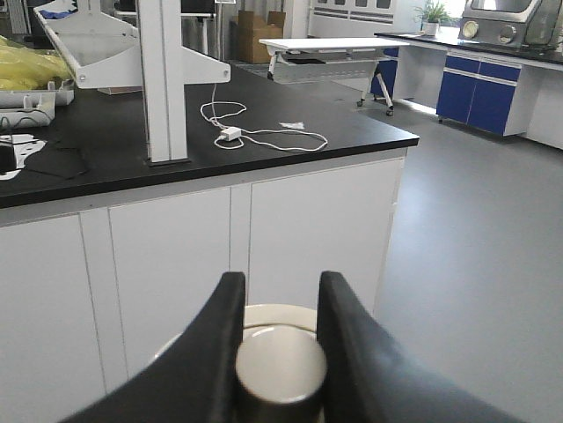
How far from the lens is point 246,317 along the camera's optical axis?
0.463 ft

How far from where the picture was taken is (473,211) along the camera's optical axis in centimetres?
264.1

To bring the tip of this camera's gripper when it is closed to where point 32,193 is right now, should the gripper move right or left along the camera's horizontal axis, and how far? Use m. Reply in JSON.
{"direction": "left", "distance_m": 0.472}

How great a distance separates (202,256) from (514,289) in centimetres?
152.1

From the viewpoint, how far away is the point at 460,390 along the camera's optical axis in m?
0.069

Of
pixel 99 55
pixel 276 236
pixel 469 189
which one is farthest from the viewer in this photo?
pixel 469 189

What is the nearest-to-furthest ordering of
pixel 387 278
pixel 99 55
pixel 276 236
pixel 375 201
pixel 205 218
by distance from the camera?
pixel 205 218 < pixel 276 236 < pixel 375 201 < pixel 99 55 < pixel 387 278

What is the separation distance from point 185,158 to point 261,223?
0.878 feet

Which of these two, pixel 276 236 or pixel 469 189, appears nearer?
pixel 276 236

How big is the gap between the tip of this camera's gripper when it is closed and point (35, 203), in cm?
86.2

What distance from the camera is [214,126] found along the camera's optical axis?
1.271 meters

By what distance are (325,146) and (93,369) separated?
2.643 ft

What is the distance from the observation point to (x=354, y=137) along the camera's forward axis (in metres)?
1.254

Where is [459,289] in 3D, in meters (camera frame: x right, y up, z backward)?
(0.786, -0.404, -1.929)

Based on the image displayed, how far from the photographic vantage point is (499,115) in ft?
12.650

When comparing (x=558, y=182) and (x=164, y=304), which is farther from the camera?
(x=558, y=182)

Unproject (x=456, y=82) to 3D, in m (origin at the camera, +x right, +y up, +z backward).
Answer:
(1.658, 1.096, -4.152)

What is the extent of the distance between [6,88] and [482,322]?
189.7 centimetres

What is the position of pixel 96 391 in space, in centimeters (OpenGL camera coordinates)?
(-46.4, -48.7, -110.2)

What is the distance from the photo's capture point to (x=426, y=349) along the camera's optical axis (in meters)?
1.588

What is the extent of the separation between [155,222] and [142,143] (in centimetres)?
23.9

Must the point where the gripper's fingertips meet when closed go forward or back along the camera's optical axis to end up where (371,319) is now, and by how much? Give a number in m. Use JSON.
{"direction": "back", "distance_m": 0.027}

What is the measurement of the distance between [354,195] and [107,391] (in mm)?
836

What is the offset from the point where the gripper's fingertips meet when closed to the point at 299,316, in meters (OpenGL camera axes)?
(0.006, -0.011, -0.029)

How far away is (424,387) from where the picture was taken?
69 millimetres

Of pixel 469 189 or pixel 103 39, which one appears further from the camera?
pixel 469 189

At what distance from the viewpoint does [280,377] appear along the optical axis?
4.05 inches
